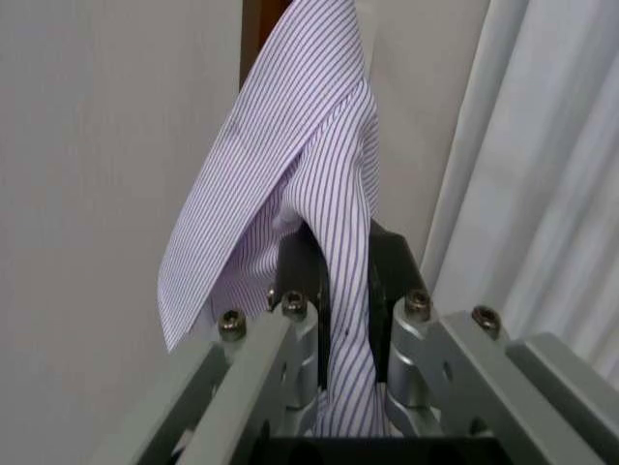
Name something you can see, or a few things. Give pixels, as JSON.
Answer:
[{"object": "lilac-striped shirt", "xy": [289, 146]}, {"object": "dark wooden post", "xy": [264, 39]}, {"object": "white curtain", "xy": [541, 195]}]

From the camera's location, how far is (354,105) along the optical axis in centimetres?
12.4

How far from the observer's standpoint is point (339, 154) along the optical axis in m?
0.121

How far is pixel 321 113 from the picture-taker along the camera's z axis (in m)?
0.126
